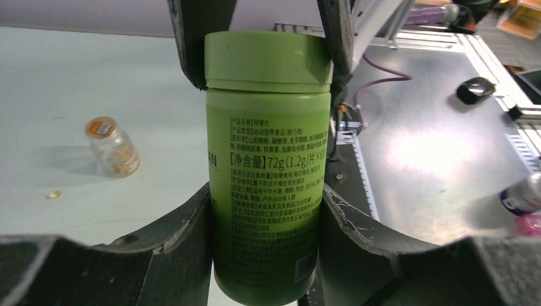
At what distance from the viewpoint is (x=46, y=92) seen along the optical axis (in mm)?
497

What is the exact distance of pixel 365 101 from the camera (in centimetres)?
58.0

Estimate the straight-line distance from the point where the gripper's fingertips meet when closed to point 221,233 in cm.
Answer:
4.7

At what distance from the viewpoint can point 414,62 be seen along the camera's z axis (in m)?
0.68

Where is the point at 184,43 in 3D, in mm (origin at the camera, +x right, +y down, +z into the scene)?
(-32, -40, 98)

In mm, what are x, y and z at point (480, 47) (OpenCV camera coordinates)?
(585, -298, 764)

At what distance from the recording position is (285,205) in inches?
3.94

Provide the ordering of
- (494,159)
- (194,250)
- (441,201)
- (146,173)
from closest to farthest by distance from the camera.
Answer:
(194,250) → (146,173) → (441,201) → (494,159)

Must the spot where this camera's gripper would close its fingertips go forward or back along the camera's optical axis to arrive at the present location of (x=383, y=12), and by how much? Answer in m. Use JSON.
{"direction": "forward", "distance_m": 0.219}

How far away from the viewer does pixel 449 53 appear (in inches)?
28.58

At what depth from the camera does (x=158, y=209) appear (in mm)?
403

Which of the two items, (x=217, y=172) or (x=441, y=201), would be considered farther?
(x=441, y=201)

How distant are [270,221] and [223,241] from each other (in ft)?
0.07

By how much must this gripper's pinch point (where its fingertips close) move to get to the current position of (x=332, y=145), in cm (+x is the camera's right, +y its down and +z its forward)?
(11.0, -3.3, 34.5)

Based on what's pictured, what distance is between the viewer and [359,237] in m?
0.07

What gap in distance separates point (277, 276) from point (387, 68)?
653mm

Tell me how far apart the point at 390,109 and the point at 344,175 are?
0.699ft

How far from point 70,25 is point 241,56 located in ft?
2.67

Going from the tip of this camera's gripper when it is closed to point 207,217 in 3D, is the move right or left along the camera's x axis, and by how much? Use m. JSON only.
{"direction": "left", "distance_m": 0.024}

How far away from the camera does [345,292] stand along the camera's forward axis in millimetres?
81

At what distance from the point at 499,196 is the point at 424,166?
13.6cm

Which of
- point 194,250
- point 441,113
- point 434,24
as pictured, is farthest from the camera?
point 434,24

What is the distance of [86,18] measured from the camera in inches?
25.75

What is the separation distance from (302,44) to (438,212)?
1.550ft

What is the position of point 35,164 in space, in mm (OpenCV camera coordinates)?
(-365, 17, 418)

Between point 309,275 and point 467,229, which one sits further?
point 467,229
